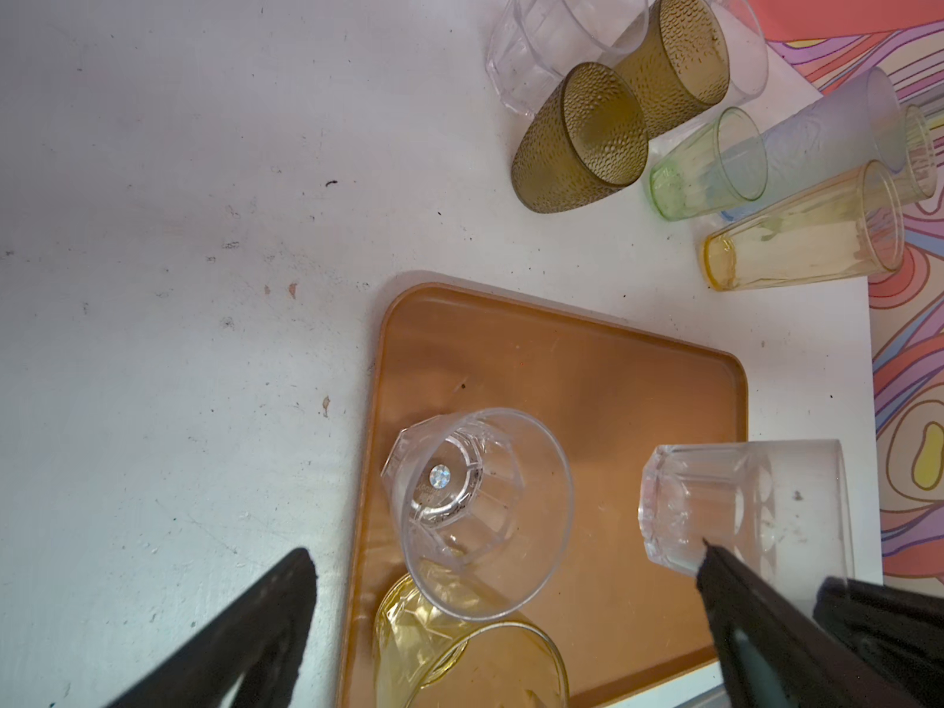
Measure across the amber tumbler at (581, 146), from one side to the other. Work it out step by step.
Physical size ≈ 7.2 cm
Opposite edges: (537, 112), (629, 184)
Size in pixels = sqrt((629 - 537)^2 + (184 - 112)^2) = 117 px
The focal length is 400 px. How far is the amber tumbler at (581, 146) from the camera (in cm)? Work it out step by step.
Depth = focal length * physical size / size in pixels = 400 * 7.2 / 117 = 24.6 cm
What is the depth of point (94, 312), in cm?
18.2
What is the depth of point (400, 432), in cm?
24.2
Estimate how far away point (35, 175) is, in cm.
17.6
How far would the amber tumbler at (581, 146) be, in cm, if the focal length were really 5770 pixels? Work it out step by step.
Depth = focal length * physical size / size in pixels = 5770 * 7.2 / 117 = 355.1 cm
